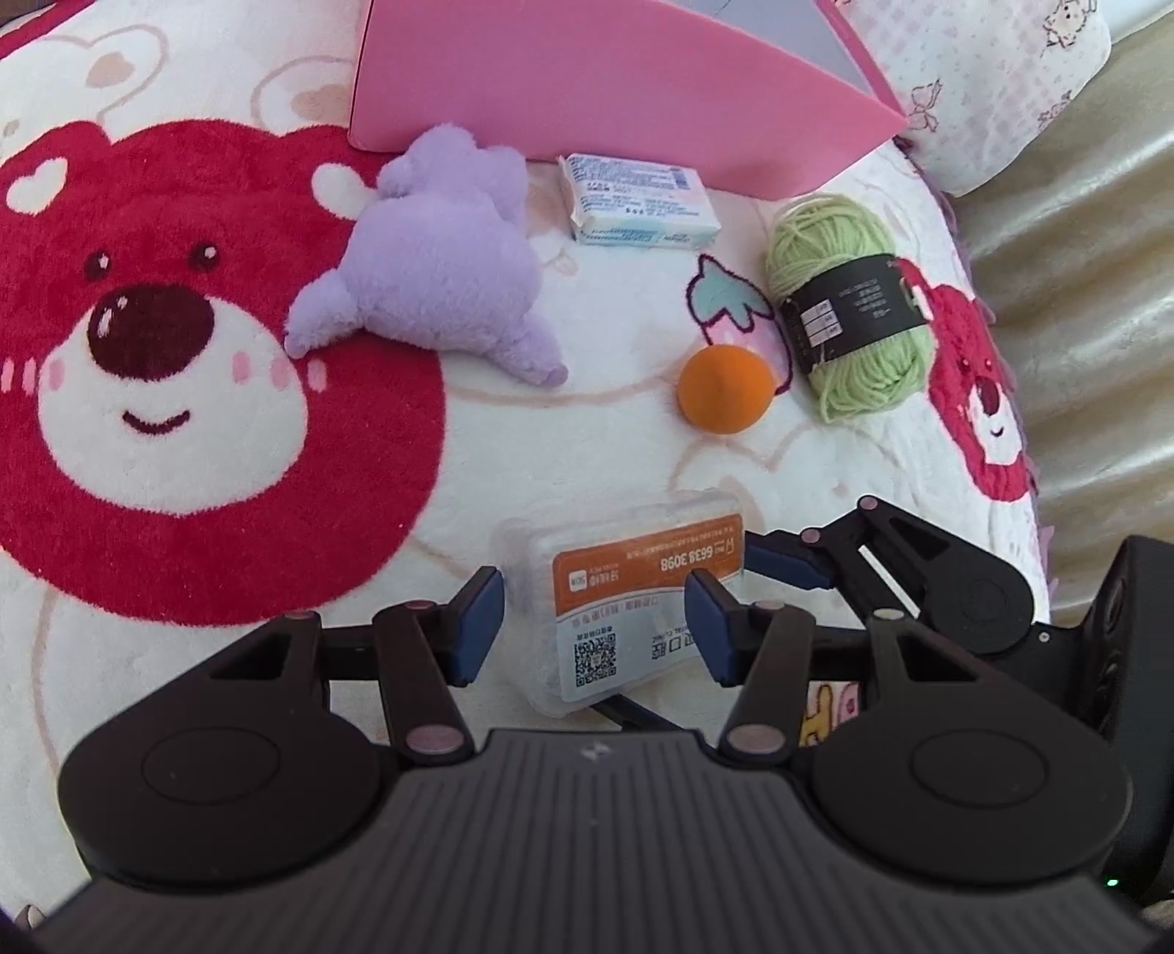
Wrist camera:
Question: If the image is given a quarter turn clockwise, would the lilac plush toy at (439, 271) end up below or above the pale blue tissue pack at (638, 201)? Format: JSON
Answer: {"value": "above"}

Question: If you ran a tape measure from the lens to each object, which of the pale blue tissue pack at (638, 201) or the orange label at (630, 587) would give the smaller reading? Format: JSON
Answer: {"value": "the orange label"}

Question: A person stands in front of the camera, facing it. Which of their hands, right or left, is farther from the black label at (843, 301)? Format: JSON
Answer: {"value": "right"}

Question: Which way does the black label at (843, 301) slide in the picture if it's pulled away from the pale blue tissue pack at (638, 201), left or right? Format: JSON
Answer: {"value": "right"}

Question: With a dark bar growing down from the image's top, would the orange label at (630, 587) stay uncovered longer than the pale blue tissue pack at (638, 201)? Format: JSON
Answer: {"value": "yes"}

Question: Suppose the picture is drawn on a screen starting at its top row. Which shows up first, the lilac plush toy at (439, 271) or the orange label at (630, 587)? Format: JSON
Answer: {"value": "the lilac plush toy"}

